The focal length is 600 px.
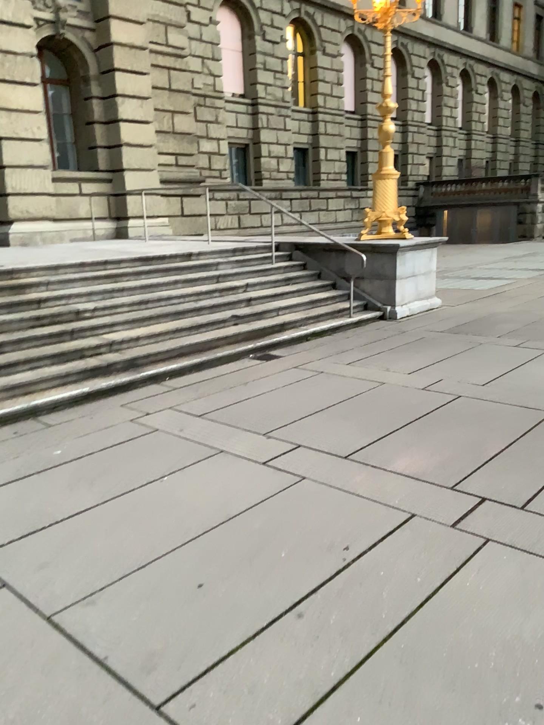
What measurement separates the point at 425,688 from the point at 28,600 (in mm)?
1665

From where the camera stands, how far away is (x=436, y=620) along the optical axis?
2346mm

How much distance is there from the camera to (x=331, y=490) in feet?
11.5

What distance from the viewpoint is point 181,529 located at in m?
3.13

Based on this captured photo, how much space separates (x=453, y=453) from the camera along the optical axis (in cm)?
397

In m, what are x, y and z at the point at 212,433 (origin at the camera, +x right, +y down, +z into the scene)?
(-0.44, 0.60, 4.55)

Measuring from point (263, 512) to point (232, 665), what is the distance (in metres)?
1.15

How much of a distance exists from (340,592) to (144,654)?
83cm

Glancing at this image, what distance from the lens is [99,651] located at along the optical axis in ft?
7.41

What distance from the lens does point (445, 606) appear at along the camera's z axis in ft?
7.95

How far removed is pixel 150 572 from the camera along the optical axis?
9.04 ft

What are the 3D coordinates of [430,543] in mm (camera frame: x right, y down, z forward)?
(767, 908, 2885)

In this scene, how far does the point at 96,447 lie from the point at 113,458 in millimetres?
283

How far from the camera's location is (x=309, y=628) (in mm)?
2336

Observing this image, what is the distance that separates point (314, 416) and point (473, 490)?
1.62m

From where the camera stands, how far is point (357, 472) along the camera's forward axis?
3.74m

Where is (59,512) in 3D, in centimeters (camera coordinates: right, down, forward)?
(-119, 89, 338)

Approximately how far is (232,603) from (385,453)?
1.82 m
